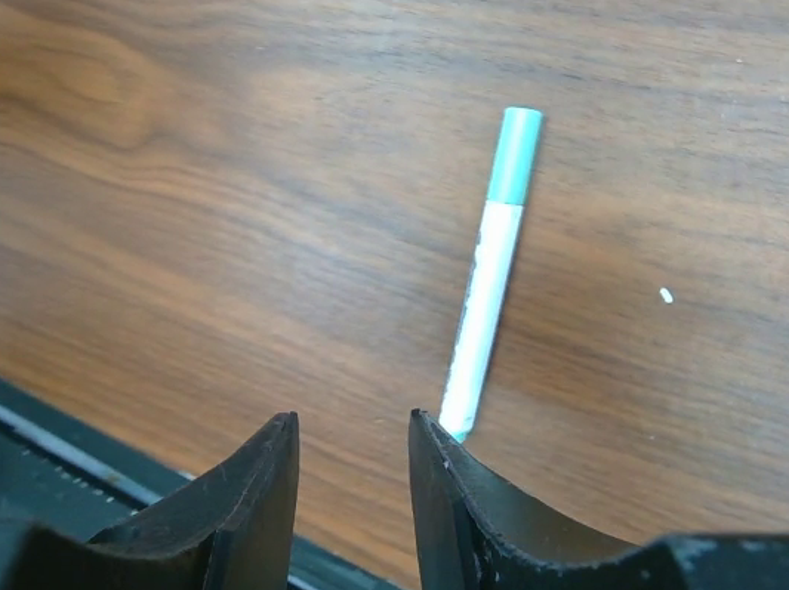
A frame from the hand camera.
sideways alignment to the black base rail: left by 7.0 in
fingertips to the green cap along approach axis: 3.6 in
side shift to align with the white pen: right by 1.8 in
